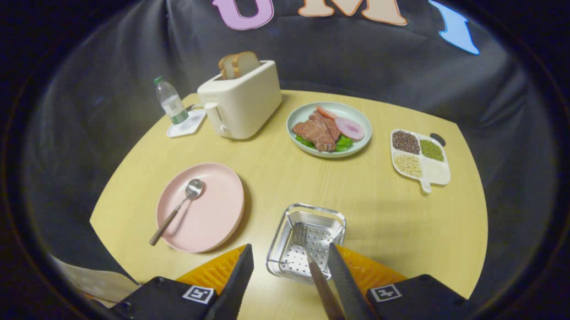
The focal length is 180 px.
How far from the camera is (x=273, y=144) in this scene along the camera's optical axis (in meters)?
0.442

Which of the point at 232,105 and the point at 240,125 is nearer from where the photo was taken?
the point at 232,105

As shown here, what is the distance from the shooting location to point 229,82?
355mm

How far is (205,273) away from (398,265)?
30.8 centimetres

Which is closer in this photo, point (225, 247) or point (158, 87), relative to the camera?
point (225, 247)

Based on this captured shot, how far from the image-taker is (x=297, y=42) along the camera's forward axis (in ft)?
1.716

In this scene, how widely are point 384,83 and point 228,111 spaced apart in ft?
1.769

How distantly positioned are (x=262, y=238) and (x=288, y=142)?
10.32 inches

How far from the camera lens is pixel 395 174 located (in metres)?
0.334

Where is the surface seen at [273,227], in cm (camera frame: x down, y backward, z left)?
(13.8, -30.4, 2.1)

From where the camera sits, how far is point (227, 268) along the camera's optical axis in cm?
9.1

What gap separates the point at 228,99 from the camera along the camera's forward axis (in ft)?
1.167

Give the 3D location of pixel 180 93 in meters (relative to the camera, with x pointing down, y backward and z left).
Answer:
(-0.483, -0.894, 0.637)

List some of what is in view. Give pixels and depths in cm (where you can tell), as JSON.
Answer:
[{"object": "spoon", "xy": [180, 205], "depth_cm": 32.3}, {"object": "fork", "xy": [323, 293], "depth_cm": 10.8}, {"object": "metal wire cutlery holder", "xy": [306, 240]}, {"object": "pink plate", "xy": [213, 219], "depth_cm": 31.6}, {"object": "water bottle", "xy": [171, 101]}]

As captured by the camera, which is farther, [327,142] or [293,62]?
[293,62]

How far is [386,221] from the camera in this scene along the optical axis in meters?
0.274

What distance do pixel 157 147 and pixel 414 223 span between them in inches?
30.17

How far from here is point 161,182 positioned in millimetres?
411
